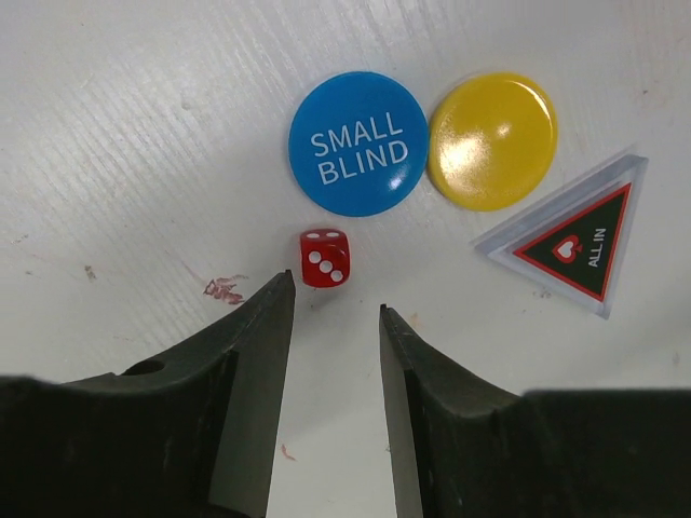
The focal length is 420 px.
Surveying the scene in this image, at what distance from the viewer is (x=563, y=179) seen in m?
0.169

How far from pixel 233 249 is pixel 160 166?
0.127 feet

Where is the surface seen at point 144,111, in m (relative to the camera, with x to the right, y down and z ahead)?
(-0.067, -0.050, 0.138)

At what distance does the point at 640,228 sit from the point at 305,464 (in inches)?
7.51

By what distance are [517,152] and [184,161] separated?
122 mm

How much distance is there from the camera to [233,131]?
14.5cm

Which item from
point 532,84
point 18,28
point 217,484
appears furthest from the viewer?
point 532,84

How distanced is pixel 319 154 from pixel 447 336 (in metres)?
0.099

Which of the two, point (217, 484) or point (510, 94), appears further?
point (510, 94)

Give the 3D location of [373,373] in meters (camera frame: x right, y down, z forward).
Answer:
(0.011, 0.050, 0.193)

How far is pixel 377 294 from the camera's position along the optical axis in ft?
0.581

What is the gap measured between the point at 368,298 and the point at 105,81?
0.397 feet

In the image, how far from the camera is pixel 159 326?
0.554 feet

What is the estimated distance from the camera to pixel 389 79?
5.61 inches

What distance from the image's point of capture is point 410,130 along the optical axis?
0.149m

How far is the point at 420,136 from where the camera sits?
0.495 feet

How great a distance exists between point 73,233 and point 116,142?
0.123 ft

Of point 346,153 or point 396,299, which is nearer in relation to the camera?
point 346,153

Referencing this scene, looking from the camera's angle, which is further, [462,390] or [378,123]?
[378,123]

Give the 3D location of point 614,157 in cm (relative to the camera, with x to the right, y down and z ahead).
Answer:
(10.7, -4.3, 16.8)

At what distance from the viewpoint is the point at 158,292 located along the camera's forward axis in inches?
6.44

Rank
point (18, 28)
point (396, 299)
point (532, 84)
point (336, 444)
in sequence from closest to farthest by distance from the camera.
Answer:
point (18, 28), point (532, 84), point (396, 299), point (336, 444)

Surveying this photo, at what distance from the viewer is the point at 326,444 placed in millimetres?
206
